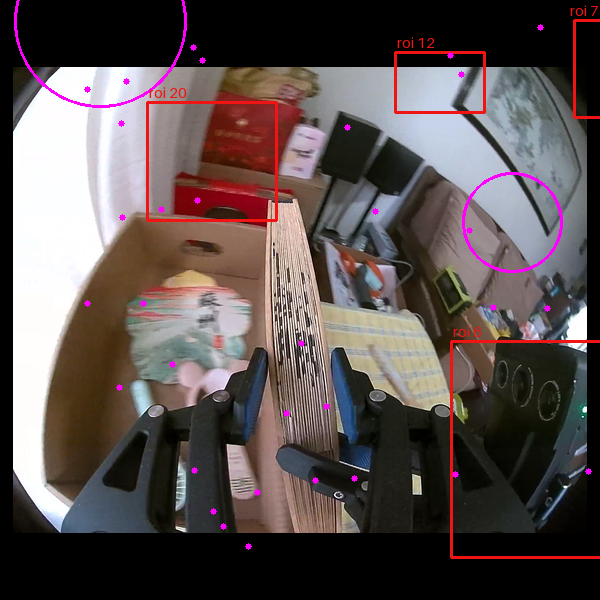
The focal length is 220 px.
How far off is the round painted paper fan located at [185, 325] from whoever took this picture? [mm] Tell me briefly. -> Close to 285 millimeters.
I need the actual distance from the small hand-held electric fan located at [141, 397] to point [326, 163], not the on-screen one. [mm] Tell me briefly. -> The distance is about 763 millimeters.
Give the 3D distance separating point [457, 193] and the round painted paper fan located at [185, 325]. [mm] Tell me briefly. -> I get 1126 millimeters.
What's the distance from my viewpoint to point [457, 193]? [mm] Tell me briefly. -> It's about 735 millimeters away.
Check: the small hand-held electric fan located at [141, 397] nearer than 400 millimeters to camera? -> yes
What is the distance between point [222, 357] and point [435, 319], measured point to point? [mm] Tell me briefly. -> Close to 657 millimeters.
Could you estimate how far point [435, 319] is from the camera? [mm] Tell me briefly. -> It's roughly 628 millimeters from the lens.
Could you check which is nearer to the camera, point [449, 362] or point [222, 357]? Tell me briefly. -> Closer: point [222, 357]
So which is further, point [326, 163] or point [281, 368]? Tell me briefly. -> Point [326, 163] is farther.
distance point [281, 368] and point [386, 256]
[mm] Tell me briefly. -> About 945 millimeters.
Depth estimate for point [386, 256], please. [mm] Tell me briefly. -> Close to 935 millimeters.
